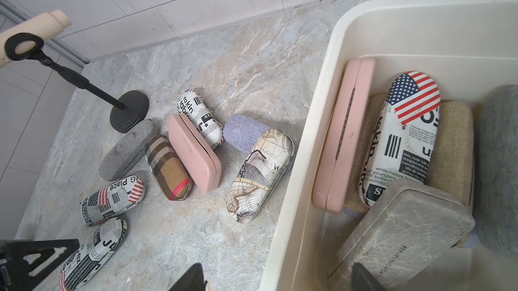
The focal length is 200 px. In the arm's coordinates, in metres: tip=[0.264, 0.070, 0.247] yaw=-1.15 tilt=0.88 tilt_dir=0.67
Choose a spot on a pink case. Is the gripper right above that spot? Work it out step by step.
Pink case: at (336, 160)
Where the gripper would land: (318, 254)
Offset right in the image ≈ 0.036 m
Offset up in the image ≈ 0.083 m
Image right, in the arm's axes = (cos(yaw), sin(yaw)) = (cos(-1.15), sin(-1.15)) = (0.408, -0.913)
Image up, in the arm's axes = (-sin(yaw), cos(yaw)) = (0.913, 0.408)
Move = offset right × image right + offset up × image up = 0.036 × (0.408, -0.913) + 0.083 × (0.913, 0.408) = (0.090, 0.001) m
Target = tip + move = (0.264, 0.070) + (0.090, 0.001) = (0.354, 0.071) m
Length of the move = √(0.090² + 0.001²) = 0.090 m
Lined up (within 0.02 m)? 0.090 ≥ 0.02, so no
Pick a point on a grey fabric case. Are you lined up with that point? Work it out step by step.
Grey fabric case: at (417, 221)
Where the gripper would land: (318, 254)
Offset right in the image ≈ 0.099 m
Offset up in the image ≈ 0.031 m
Image right, in the arm's axes = (cos(yaw), sin(yaw)) = (cos(-1.15), sin(-1.15)) = (0.408, -0.913)
Image up, in the arm's axes = (-sin(yaw), cos(yaw)) = (0.913, 0.408)
Move = offset right × image right + offset up × image up = 0.099 × (0.408, -0.913) + 0.031 × (0.913, 0.408) = (0.069, -0.078) m
Target = tip + move = (0.264, 0.070) + (0.069, -0.078) = (0.333, -0.008) m
Length of the move = √(0.069² + (-0.078)²) = 0.104 m
Lined up (within 0.02 m)? 0.104 ≥ 0.02, so no
